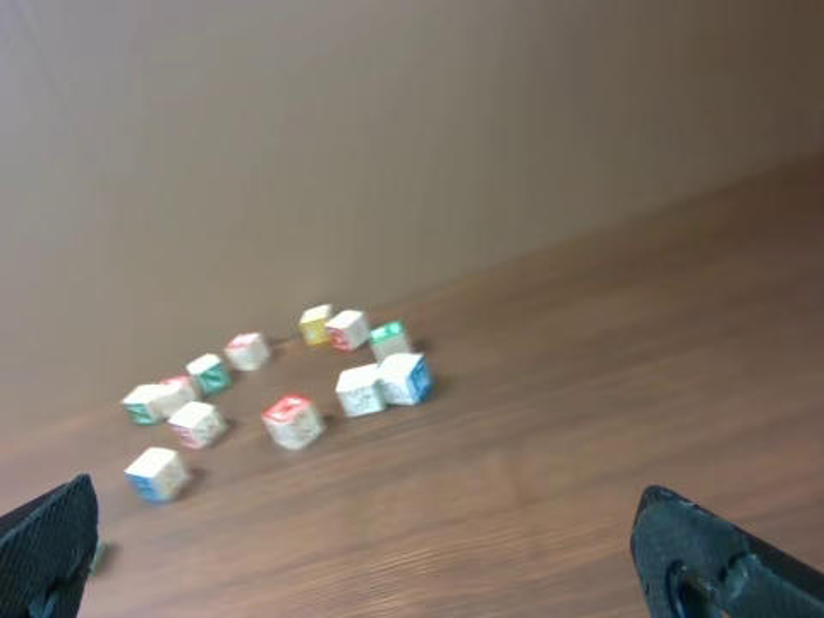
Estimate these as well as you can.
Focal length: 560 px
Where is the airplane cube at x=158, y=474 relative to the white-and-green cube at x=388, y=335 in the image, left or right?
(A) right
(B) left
B
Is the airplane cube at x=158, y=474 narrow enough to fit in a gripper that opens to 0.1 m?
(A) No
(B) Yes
B
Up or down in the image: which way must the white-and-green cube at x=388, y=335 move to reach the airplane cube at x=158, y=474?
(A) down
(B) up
A
